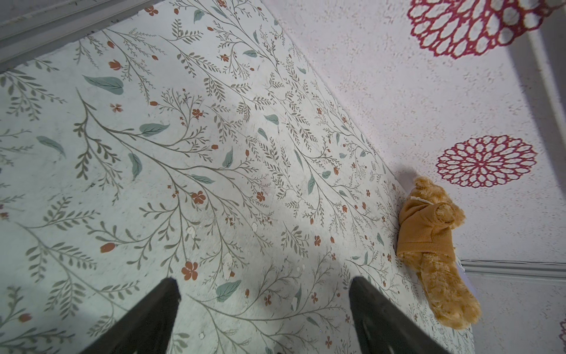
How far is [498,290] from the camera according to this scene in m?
0.683

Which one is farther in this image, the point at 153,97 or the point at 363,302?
the point at 153,97

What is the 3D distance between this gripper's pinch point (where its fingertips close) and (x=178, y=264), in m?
0.155

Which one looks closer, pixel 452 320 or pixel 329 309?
pixel 329 309

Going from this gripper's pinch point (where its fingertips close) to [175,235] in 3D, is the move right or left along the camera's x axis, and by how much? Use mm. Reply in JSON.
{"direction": "left", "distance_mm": 102}

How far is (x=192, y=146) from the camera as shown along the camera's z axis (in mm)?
253

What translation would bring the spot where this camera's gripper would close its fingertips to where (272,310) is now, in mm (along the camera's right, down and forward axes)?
(5, 113, 161)

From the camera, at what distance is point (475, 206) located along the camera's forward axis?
585 millimetres

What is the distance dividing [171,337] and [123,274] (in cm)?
7.3

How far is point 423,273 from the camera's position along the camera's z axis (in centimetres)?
42.3

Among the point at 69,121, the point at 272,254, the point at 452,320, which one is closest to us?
the point at 69,121

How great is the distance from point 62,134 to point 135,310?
0.657 ft

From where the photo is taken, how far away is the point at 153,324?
74mm

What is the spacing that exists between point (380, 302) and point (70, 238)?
0.234 meters

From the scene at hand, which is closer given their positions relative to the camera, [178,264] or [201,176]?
[178,264]

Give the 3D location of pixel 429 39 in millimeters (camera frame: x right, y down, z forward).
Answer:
(307, -243, 378)

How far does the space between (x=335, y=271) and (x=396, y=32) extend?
0.443 metres

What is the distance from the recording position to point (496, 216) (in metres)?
0.579

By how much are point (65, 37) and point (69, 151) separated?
0.121 m

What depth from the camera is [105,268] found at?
7.01 inches

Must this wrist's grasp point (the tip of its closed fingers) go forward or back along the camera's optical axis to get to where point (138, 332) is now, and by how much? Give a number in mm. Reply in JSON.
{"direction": "back", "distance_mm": 29}

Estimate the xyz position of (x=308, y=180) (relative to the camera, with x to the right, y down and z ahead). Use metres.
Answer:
(0.072, 0.009, 0.365)

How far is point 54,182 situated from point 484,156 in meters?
0.780

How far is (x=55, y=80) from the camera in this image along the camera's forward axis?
0.193m

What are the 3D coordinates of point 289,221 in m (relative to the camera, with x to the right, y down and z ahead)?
(0.032, 0.069, 0.313)

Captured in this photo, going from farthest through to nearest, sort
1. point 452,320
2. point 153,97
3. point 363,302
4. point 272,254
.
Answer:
point 452,320 > point 272,254 > point 153,97 > point 363,302

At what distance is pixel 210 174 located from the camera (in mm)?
258
